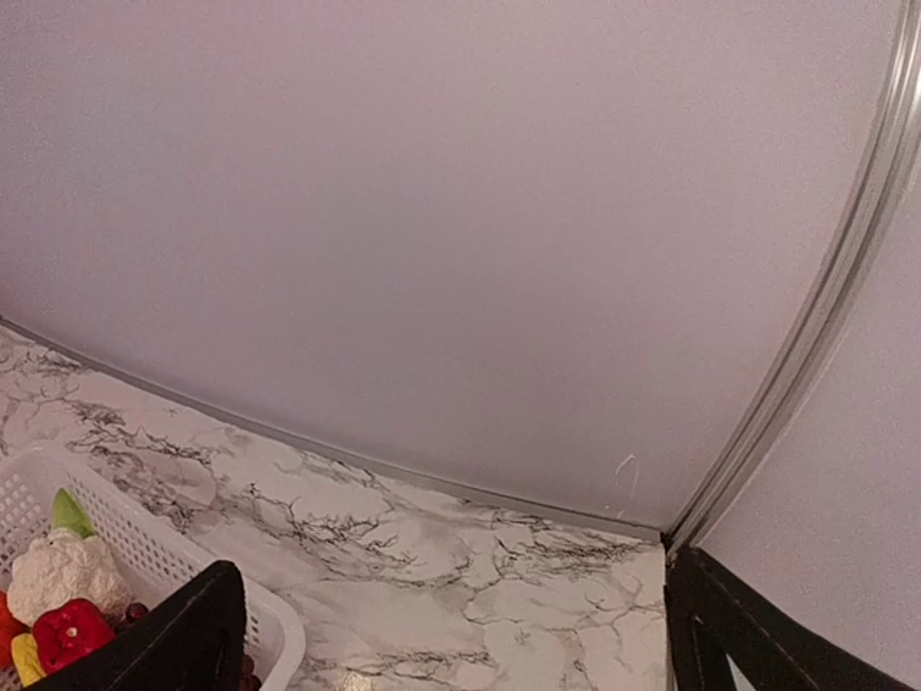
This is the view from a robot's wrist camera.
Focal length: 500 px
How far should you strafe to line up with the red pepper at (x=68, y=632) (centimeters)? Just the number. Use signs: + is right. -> -28.1
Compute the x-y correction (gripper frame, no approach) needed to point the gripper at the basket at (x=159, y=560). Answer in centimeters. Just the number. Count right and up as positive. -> [-24.1, -22.2]
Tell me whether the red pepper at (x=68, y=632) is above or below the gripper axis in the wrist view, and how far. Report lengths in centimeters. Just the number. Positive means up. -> -21.2
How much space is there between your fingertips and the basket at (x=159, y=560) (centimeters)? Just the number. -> 36.5
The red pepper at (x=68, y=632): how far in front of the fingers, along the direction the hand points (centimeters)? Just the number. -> 6.7
